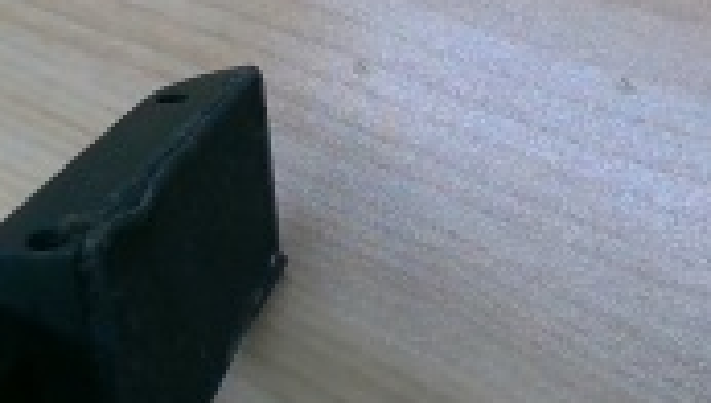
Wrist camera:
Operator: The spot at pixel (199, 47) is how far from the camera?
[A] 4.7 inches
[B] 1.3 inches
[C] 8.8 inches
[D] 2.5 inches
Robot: A
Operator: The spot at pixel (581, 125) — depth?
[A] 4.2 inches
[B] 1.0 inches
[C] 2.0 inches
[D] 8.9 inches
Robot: A
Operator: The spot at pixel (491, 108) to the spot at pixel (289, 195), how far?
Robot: 1.0 inches.
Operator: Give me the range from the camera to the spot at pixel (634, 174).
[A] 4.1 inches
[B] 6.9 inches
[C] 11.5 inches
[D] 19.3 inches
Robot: A
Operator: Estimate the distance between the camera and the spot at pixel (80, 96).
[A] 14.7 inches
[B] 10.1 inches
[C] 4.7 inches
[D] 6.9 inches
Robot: C
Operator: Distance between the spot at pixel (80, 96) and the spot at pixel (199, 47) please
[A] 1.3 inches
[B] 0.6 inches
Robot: B
